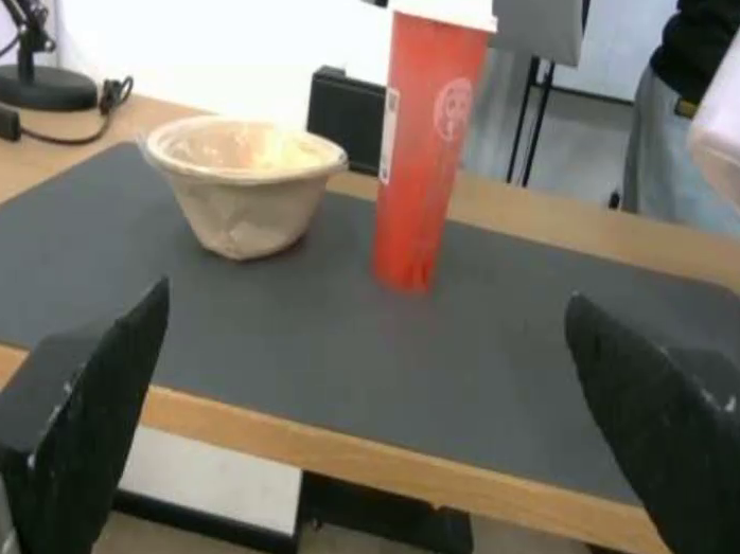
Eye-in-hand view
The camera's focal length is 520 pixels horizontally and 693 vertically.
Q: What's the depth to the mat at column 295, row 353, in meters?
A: 0.333 meters
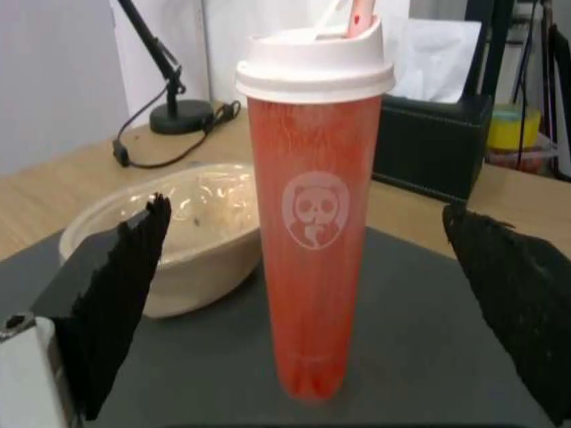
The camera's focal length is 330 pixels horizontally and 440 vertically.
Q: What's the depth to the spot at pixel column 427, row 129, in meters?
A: 0.448 meters
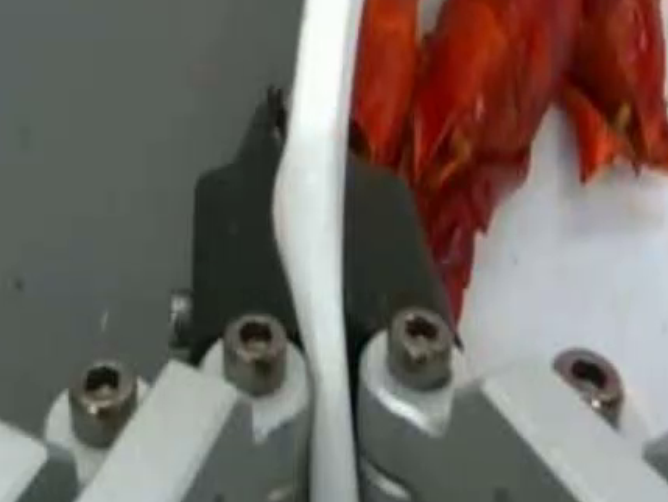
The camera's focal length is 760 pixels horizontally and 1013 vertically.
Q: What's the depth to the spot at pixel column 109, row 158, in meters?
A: 0.166 meters
